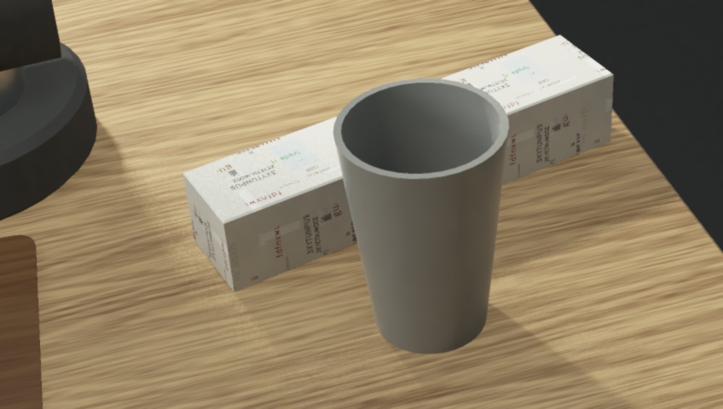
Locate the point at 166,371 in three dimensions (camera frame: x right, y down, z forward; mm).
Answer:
(-78, 67, 603)

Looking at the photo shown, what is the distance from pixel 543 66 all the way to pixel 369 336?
0.163m

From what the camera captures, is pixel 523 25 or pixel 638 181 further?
pixel 523 25

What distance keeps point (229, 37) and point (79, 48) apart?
0.264 feet

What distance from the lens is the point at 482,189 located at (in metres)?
0.551

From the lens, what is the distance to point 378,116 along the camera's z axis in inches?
23.10

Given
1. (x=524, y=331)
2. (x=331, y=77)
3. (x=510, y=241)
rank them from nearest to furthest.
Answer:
(x=524, y=331) → (x=510, y=241) → (x=331, y=77)

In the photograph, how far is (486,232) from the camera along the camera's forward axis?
569mm

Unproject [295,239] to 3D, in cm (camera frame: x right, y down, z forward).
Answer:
(-2.8, 1.5, 63.9)

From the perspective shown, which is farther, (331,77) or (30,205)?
(331,77)

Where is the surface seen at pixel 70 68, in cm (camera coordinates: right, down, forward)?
(-13.9, -6.5, 72.4)

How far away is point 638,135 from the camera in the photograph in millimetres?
1909

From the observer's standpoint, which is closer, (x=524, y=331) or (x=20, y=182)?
(x=524, y=331)

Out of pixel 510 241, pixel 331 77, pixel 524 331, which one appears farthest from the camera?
pixel 331 77

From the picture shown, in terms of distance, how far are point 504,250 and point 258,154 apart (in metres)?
0.113

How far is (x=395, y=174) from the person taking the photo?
539 millimetres

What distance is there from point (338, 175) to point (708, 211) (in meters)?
1.218

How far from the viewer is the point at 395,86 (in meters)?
0.584

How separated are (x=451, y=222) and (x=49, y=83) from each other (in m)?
0.251

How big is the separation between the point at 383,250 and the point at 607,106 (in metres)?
0.173

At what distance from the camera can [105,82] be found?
77.8 cm

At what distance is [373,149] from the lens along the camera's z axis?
1.940 feet

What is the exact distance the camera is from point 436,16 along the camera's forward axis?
807mm
